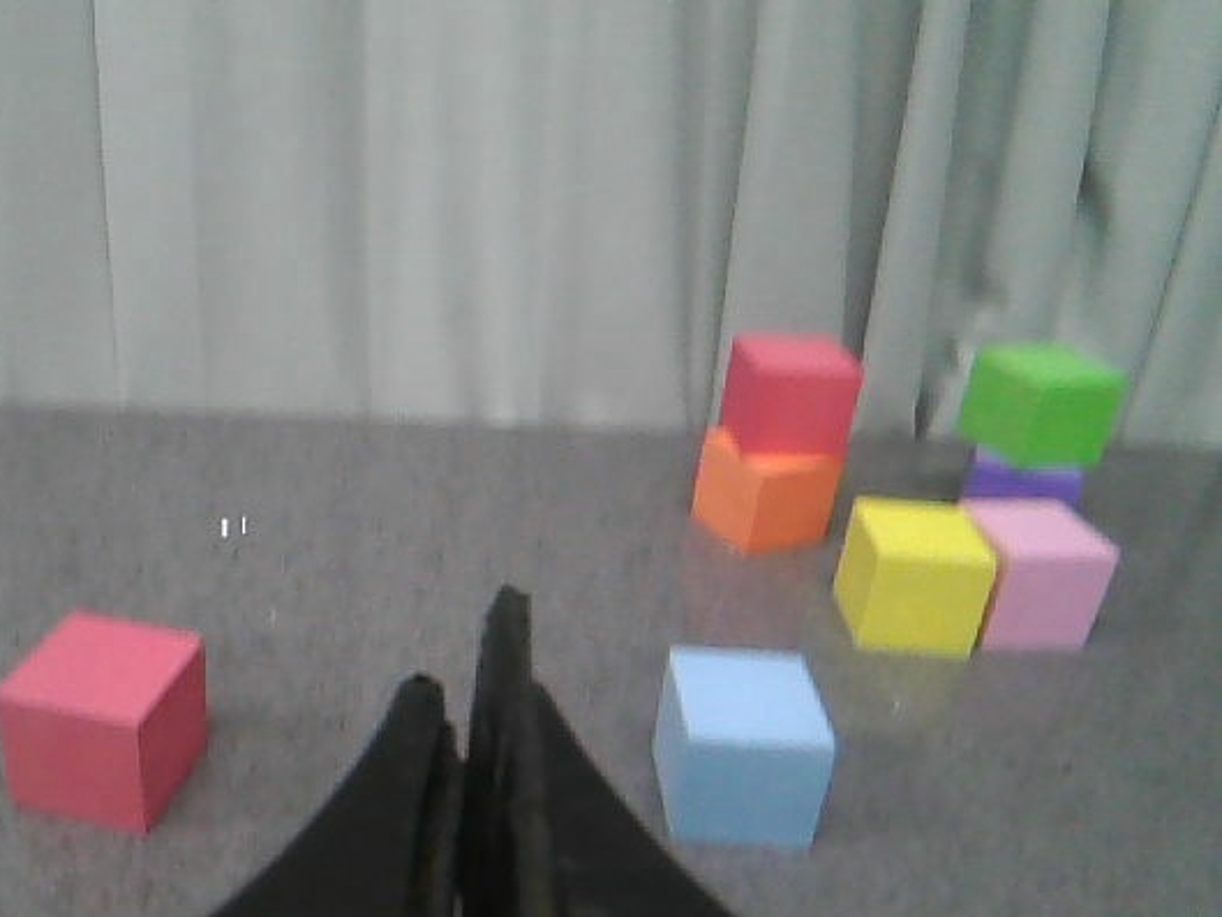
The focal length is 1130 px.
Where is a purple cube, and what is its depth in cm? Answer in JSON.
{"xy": [994, 479], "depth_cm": 70.0}
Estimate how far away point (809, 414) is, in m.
0.670
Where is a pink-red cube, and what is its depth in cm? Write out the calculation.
Position in the image: (100, 710)
Edge pixels: (82, 817), (120, 620)
Apparent size = √((120 − 82)² + (817 − 620)²) = 201 px
Real size ≈ 8.1 cm
Depth = focal length × real size / apparent size = 1130 × 8.1 / 201 = 45.5 cm
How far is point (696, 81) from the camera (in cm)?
77.0
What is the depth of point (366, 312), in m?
0.820
